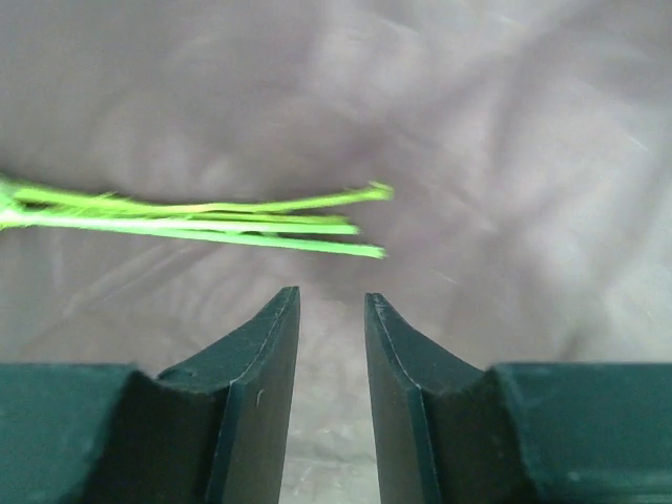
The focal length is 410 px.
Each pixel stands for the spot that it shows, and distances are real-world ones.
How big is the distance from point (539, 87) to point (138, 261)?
0.757ft

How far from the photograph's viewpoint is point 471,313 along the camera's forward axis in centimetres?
21.9

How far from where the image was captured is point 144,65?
8.19 inches

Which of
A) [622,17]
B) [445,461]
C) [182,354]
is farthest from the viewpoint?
[182,354]

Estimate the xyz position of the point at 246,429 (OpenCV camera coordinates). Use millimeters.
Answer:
(-15, 30, 68)

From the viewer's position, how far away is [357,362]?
0.237m

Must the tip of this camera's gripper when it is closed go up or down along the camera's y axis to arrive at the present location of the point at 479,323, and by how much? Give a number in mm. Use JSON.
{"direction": "down", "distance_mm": 21}

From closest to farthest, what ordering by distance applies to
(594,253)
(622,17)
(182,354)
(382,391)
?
(382,391) < (622,17) < (594,253) < (182,354)

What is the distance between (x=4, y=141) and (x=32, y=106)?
0.094 ft

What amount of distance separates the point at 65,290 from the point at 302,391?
0.525ft

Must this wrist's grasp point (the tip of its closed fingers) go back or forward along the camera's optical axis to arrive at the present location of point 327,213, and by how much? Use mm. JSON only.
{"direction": "forward", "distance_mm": 67}

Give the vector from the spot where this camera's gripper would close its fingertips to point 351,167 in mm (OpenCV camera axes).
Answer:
(10, -60, 59)

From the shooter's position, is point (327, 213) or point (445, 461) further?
point (327, 213)

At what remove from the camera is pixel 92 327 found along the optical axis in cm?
25.7

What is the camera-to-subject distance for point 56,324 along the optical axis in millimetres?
261

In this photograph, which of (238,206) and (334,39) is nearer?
(334,39)

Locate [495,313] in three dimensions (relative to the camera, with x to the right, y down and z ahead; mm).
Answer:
(84, 33, 217)

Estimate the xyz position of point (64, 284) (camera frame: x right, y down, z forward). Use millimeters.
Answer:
(-169, 20, 252)

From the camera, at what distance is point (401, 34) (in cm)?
18.7

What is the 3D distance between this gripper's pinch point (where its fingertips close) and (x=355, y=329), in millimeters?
87

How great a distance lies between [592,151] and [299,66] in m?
0.144

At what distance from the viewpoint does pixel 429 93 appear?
0.633 ft

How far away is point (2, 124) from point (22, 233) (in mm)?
63

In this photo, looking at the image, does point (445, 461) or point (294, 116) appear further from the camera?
point (294, 116)

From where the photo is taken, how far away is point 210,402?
5.0 centimetres

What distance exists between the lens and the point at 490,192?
20.2 cm

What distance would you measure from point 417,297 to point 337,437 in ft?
0.340
